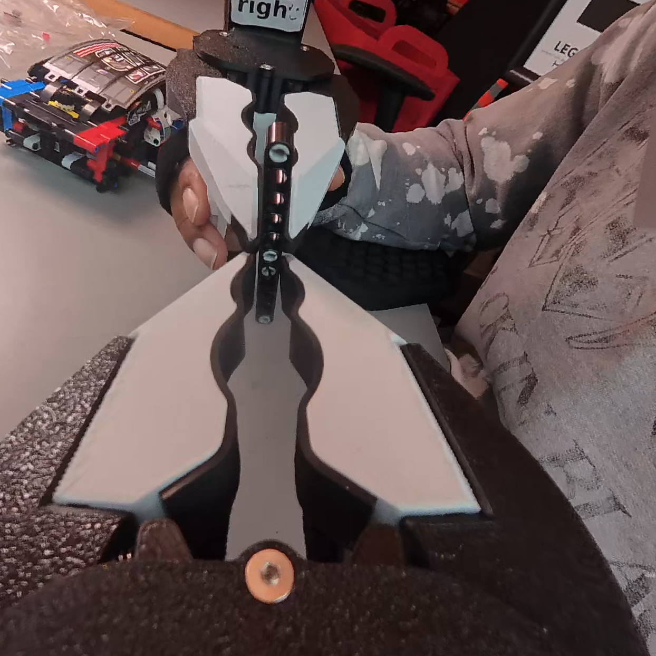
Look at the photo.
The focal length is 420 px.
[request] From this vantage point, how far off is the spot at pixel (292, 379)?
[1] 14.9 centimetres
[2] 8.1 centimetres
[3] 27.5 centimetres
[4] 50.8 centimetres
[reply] 3
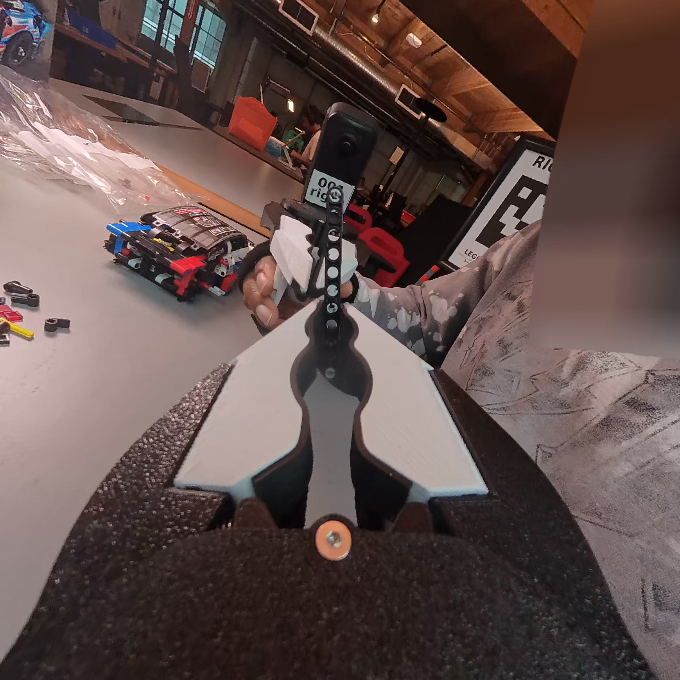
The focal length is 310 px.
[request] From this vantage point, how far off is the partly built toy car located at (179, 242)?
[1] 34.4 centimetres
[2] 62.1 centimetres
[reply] 1
